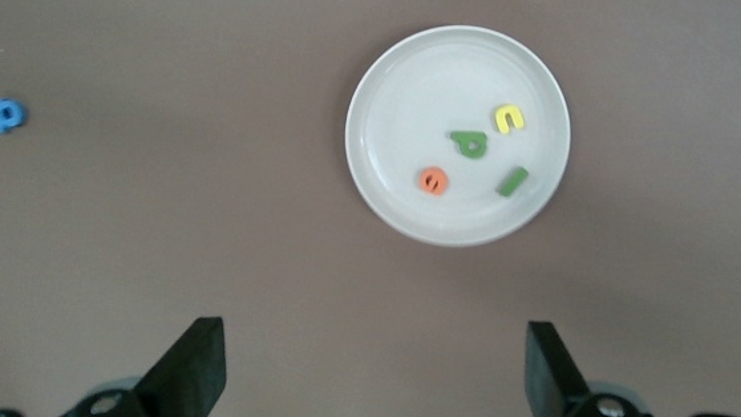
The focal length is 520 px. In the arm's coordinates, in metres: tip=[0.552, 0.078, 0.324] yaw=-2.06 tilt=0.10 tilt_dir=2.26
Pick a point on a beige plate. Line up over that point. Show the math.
Beige plate: pixel (397, 110)
Going straight down, the gripper lands at: (411, 139)
Offset right in the picture ≈ -0.012 m
Offset up in the picture ≈ 0.027 m
Picture right, in the arm's axes = (cos(yaw), sin(yaw)) = (cos(-2.06), sin(-2.06)) = (-0.470, -0.883)
Picture up, in the arm's axes = (-sin(yaw), cos(yaw)) = (0.883, -0.470)
Move = offset right × picture right + offset up × picture up = -0.012 × (-0.470, -0.883) + 0.027 × (0.883, -0.470) = (0.029, -0.002) m
New position = tip + move = (0.552, 0.078) + (0.029, -0.002) = (0.581, 0.076) m
Length of the move = √(0.029² + (-0.002)²) = 0.029 m
Lined up to begin with (within 0.02 m)? 0.029 ≥ 0.02, so no
